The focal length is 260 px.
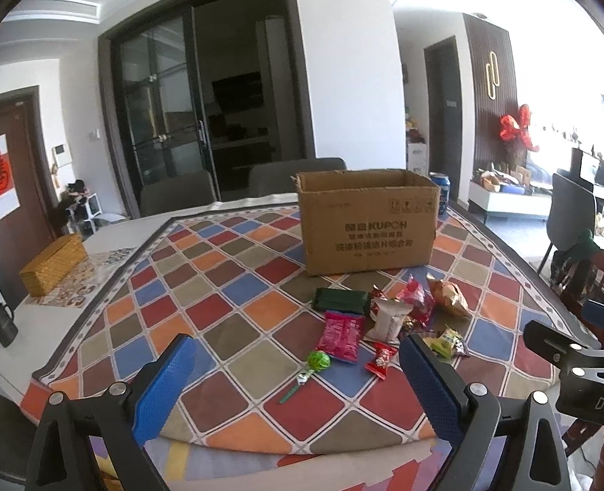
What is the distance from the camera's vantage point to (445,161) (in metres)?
3.044

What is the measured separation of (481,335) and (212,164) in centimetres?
180.4

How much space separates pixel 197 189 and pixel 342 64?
1140 millimetres

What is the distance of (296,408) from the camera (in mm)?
232

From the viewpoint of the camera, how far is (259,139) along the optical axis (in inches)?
127.30

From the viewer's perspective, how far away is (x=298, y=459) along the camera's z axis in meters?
0.177

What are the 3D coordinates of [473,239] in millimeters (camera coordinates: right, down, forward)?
(408, -23, 507)

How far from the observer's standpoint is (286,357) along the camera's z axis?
11.67 inches

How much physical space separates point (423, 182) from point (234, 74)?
352.6 cm

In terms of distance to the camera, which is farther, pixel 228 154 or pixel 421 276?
pixel 228 154

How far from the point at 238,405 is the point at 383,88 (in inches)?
66.97

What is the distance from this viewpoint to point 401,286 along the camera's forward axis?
39.5cm

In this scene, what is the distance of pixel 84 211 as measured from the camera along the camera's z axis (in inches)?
60.03

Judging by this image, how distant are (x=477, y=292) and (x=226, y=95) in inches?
148.24

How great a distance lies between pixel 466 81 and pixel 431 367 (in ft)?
10.005

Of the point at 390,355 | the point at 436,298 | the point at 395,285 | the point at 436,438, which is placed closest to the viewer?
the point at 436,438

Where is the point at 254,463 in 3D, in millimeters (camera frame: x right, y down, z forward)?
(-45, 207, 174)

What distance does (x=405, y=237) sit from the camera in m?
0.400

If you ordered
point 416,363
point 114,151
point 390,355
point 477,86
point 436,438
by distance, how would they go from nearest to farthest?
point 416,363 < point 436,438 < point 390,355 < point 114,151 < point 477,86

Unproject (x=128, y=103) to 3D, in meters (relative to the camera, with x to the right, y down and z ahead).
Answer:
(-1.343, -1.146, 1.425)

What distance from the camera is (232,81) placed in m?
2.948

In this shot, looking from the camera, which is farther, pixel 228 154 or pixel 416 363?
pixel 228 154

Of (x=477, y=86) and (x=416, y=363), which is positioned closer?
(x=416, y=363)
